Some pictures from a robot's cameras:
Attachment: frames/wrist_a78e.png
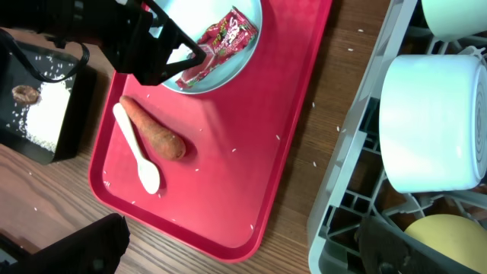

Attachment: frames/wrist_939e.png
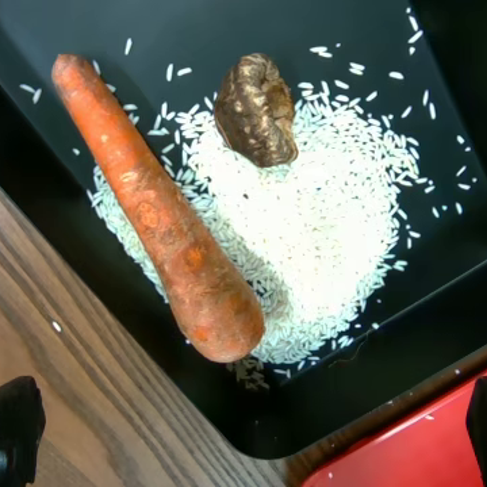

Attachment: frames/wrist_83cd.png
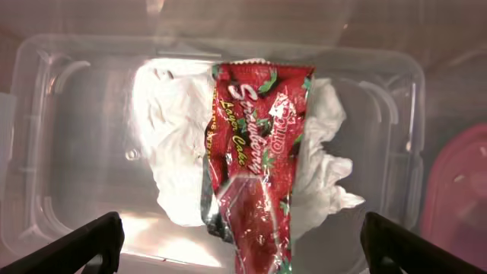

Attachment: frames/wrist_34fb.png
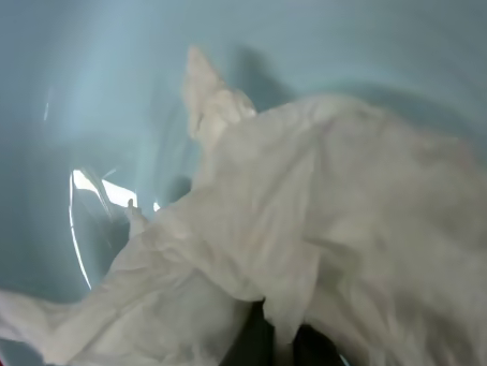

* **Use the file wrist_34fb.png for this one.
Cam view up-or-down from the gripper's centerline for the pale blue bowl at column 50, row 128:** up
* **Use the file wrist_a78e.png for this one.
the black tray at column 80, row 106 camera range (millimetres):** 409
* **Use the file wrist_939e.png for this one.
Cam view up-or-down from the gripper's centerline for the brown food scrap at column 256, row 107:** up
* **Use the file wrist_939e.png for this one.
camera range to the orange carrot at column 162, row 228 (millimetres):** 178
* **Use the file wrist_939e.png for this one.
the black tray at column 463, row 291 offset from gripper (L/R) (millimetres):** right: 107
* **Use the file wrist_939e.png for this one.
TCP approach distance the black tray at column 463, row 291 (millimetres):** 124
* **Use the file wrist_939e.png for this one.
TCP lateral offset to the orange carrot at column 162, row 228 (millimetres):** left: 38
